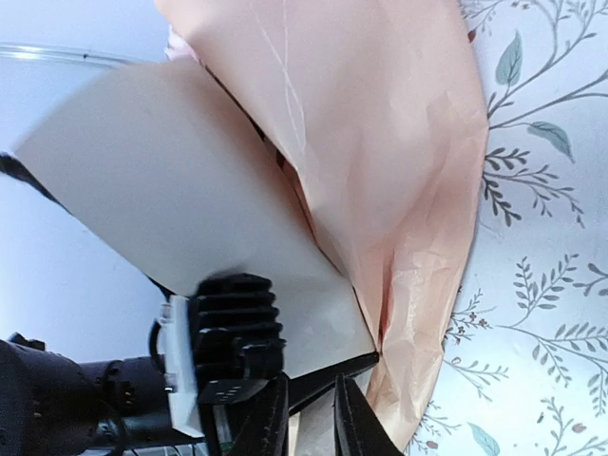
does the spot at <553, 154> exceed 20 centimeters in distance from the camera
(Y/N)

N

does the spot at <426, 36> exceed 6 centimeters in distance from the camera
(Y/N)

Y

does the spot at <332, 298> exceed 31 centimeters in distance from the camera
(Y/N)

N

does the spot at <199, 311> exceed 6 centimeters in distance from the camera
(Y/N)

Y

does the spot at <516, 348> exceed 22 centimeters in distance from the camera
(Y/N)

N

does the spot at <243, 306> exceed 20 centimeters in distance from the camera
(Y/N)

N

